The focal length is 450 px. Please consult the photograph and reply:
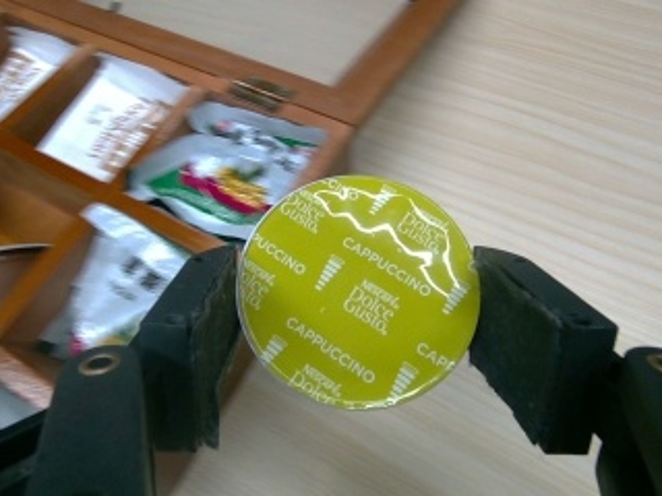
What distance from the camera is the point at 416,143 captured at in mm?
230

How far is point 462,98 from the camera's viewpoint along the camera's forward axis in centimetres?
24.2

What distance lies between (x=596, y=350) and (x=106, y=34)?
0.747ft

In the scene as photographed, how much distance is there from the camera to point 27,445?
59 mm

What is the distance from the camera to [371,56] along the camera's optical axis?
0.200m

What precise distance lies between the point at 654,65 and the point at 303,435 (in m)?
0.262

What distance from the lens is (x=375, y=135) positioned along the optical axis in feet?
0.765

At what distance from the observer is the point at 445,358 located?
8.5cm

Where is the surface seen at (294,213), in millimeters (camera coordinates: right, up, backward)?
(-7, 7, -90)

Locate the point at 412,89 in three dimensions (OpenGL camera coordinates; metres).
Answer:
(0.044, 0.086, -0.246)

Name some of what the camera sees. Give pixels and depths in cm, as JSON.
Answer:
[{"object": "yellow-green Cappuccino lid", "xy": [356, 311], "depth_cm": 8.5}]

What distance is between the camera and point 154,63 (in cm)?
18.9

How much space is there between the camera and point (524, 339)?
0.242ft

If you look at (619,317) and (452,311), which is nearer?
(452,311)

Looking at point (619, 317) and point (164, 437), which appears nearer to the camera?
point (164, 437)

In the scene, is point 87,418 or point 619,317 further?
point 619,317

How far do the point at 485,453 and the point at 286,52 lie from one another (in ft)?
0.752

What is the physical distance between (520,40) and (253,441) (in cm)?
25.3
